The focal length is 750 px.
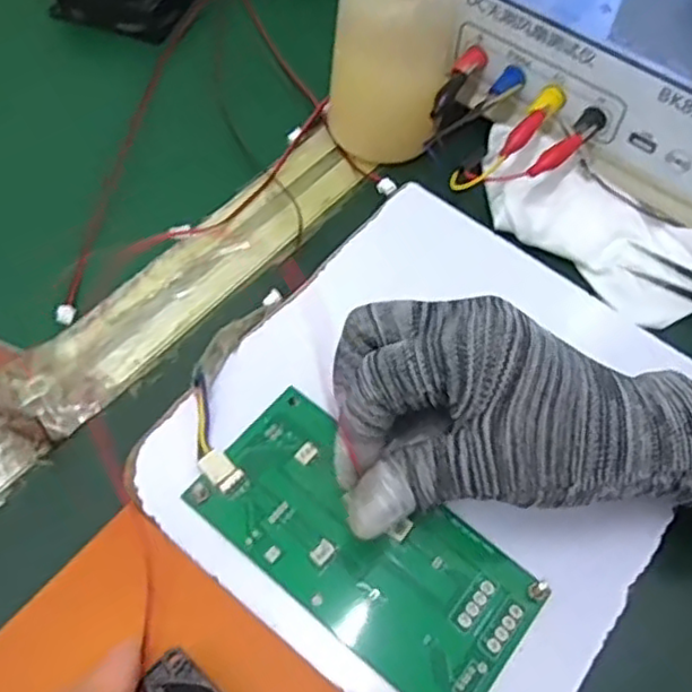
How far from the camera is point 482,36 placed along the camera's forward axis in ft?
1.31

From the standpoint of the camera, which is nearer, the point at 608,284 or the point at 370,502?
the point at 370,502

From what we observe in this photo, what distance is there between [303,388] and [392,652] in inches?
4.47

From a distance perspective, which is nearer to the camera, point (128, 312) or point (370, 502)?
point (370, 502)

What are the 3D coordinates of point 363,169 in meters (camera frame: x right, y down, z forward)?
(0.010, -0.100, 0.419)

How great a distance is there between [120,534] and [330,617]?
0.09 meters

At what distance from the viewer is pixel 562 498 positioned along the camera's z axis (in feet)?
0.85

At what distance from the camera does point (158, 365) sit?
35.4cm

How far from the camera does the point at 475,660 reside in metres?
0.28

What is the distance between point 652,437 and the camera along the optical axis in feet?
0.86

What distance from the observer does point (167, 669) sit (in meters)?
0.24

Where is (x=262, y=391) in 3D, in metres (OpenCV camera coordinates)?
(-0.036, 0.020, 0.327)

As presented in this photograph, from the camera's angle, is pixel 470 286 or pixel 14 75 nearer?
pixel 470 286

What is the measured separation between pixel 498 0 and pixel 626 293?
0.17 metres

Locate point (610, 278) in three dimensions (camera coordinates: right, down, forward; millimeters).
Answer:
(135, -34, 376)

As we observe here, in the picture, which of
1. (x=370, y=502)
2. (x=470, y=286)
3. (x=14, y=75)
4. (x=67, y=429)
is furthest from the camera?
(x=14, y=75)

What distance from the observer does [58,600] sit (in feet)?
0.89

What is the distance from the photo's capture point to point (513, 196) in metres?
0.40

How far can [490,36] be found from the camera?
398 mm

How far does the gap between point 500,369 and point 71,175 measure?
1.360ft

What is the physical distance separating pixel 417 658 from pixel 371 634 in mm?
19

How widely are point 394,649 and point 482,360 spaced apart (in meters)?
0.11

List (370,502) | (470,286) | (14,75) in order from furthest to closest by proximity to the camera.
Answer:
(14,75)
(470,286)
(370,502)
